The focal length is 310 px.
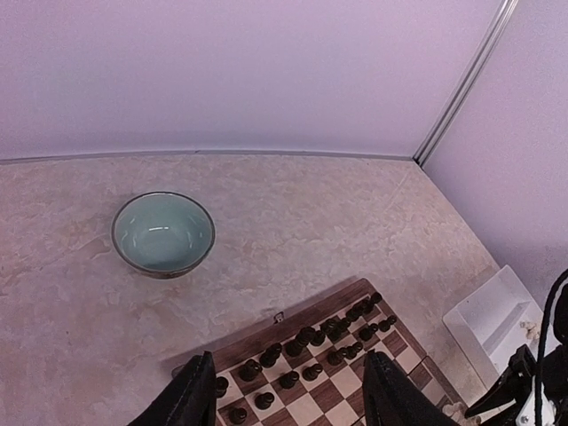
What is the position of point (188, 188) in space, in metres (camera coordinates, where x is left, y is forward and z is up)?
(0.154, 0.484, 0.039)

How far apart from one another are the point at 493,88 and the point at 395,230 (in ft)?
1.61

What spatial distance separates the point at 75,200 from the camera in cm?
39.3

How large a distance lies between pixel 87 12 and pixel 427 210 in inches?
29.60

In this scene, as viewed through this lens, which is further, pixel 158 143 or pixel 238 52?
pixel 158 143

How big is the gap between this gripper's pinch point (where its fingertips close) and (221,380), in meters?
0.22

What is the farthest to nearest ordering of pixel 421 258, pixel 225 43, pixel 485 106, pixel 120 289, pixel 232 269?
1. pixel 485 106
2. pixel 421 258
3. pixel 225 43
4. pixel 232 269
5. pixel 120 289

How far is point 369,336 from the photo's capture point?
352 mm

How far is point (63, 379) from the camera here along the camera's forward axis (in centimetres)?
23.3

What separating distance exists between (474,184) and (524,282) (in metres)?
0.29

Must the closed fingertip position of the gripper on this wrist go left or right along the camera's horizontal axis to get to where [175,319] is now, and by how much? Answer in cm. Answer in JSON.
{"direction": "left", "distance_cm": 12.7}

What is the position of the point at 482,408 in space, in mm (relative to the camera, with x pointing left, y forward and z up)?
(-225, 258, -222)

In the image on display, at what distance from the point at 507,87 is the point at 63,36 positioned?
92.9 centimetres

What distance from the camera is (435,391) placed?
323 millimetres

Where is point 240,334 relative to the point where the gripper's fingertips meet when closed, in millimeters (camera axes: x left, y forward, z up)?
(52, 248, -89)

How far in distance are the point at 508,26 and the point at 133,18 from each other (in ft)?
2.76

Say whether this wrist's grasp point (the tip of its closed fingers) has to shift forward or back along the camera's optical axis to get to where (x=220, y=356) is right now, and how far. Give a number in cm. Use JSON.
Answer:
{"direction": "forward", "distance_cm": 20.0}

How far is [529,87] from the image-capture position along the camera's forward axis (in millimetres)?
553

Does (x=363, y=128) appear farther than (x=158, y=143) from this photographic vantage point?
Yes

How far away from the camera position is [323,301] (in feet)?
1.26

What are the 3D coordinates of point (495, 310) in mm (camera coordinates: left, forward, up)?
(-411, 497, -189)

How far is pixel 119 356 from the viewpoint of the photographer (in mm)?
276

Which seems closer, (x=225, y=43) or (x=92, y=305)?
(x=92, y=305)

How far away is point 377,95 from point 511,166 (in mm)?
385

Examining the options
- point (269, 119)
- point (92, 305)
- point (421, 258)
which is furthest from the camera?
point (269, 119)

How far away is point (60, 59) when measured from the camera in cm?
35.1

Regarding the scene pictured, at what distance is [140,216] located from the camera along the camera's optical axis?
356mm
